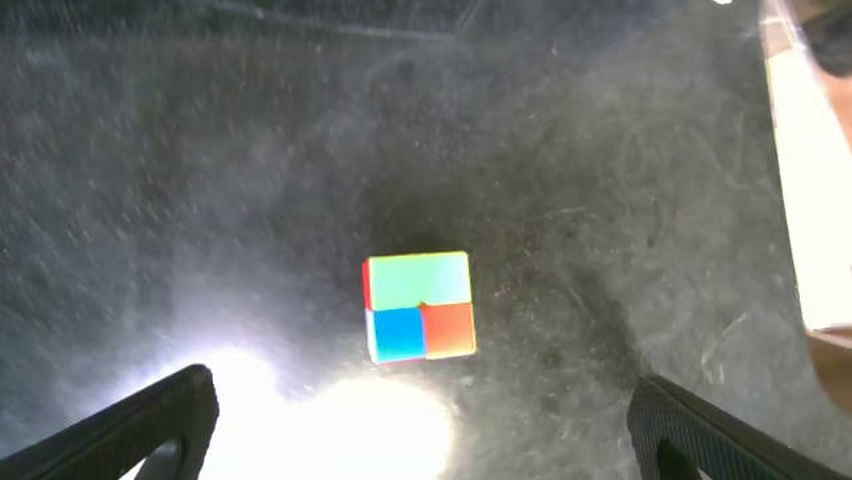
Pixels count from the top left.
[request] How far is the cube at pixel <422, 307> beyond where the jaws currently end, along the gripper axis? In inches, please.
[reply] About 3.9 in along the axis.
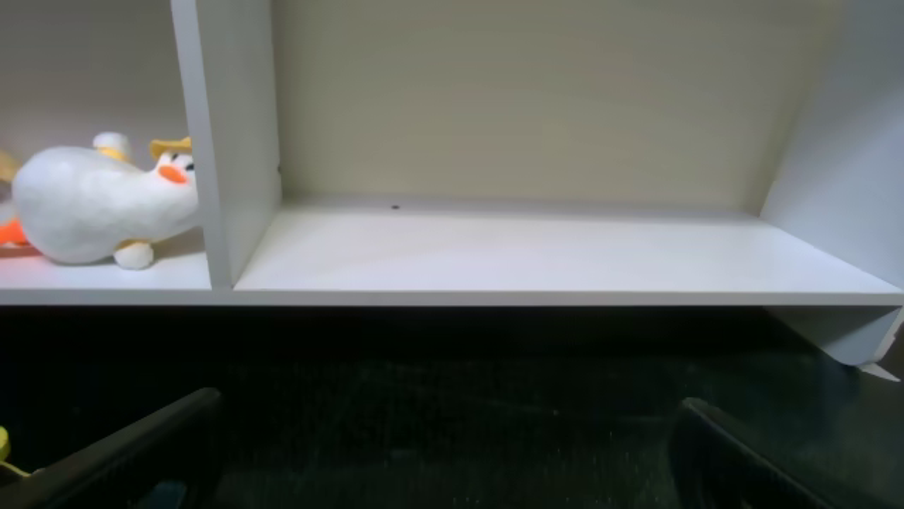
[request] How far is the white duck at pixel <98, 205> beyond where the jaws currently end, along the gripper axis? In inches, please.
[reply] About 7.7 in along the axis.
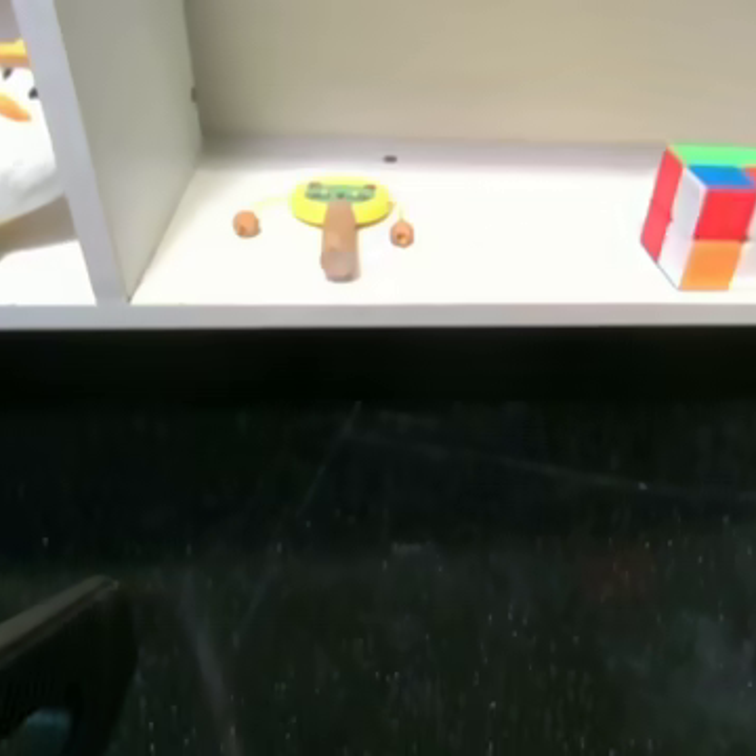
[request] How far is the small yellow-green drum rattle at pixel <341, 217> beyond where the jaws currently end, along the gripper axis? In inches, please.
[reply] About 9.9 in along the axis.
